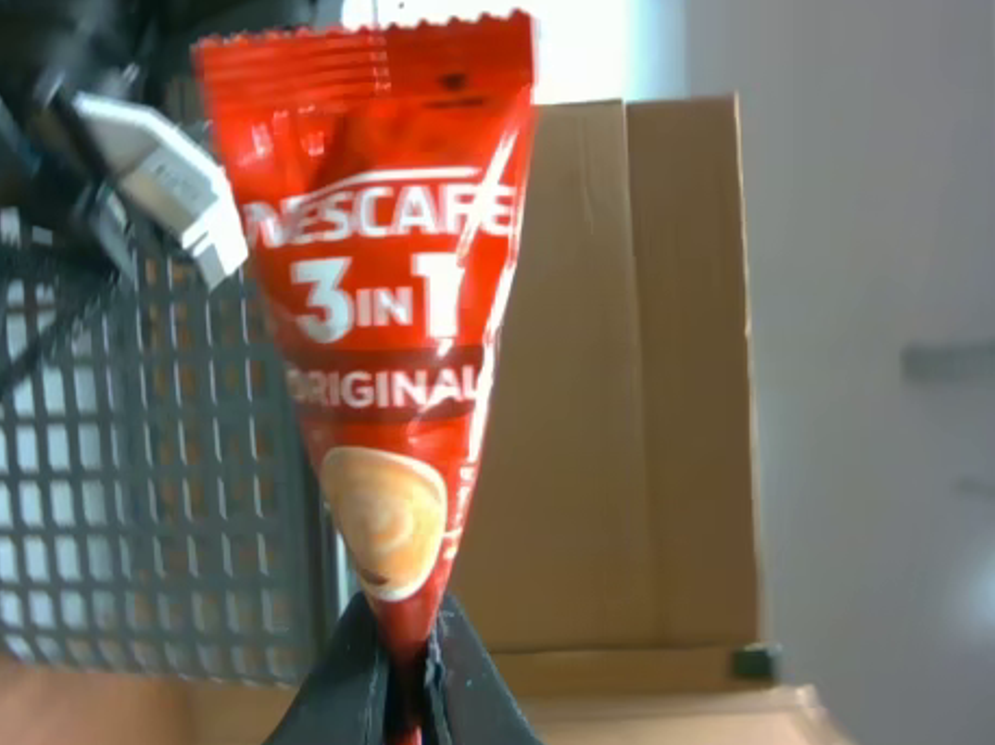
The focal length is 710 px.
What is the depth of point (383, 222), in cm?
6.6
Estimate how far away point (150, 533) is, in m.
0.44
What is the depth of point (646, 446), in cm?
87.8
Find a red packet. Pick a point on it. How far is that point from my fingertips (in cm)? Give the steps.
Where the fingertips would meet: pixel (404, 625), depth: about 9.5 cm
Red packet: pixel (372, 94), depth: about 6.8 cm
Forward = object depth - fingertip depth = 6.8 - 9.5 = -2.7 cm
Right of the fingertips: about -0.3 cm
Down from the fingertips: about -6.1 cm
Distance = sqrt(forward^2 + right^2 + down^2) = sqrt((-2.7)^2 + (-0.3)^2 + (-6.1)^2) = 6.7 cm
